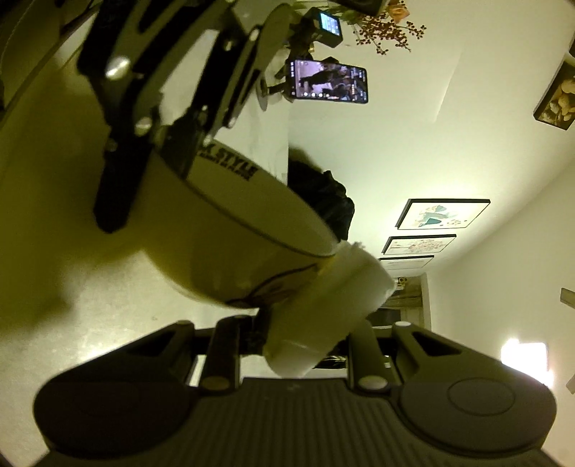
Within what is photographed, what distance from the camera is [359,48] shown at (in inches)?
30.14

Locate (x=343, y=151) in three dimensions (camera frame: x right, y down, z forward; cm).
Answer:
(24.4, -46.1, 133.0)

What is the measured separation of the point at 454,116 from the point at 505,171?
70.0 centimetres

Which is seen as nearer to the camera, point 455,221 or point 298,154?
point 298,154

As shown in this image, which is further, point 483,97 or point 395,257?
point 395,257

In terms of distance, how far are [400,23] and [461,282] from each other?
3.162 metres

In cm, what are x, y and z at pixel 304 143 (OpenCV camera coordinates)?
(4.1, -48.6, 128.5)

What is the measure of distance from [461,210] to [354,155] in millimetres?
1127

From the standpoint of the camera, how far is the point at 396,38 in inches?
26.35

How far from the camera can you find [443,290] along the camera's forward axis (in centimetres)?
333.8

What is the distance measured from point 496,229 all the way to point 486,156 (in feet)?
4.243

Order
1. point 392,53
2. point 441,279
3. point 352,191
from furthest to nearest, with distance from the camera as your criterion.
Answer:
point 441,279
point 352,191
point 392,53

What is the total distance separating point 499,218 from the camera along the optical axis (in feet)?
6.192

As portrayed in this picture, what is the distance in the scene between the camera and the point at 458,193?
1612mm

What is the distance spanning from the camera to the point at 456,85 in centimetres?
83.4

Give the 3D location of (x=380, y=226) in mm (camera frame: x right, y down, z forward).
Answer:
(707, -107, 2179)

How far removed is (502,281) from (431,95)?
7.038 ft

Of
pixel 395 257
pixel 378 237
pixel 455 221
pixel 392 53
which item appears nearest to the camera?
pixel 392 53

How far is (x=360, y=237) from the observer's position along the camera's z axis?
93.99 inches

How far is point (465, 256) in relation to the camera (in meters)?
2.796

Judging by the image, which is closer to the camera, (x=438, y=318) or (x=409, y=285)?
(x=438, y=318)

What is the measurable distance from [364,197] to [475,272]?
75.91 inches

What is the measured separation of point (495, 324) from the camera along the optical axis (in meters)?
2.168
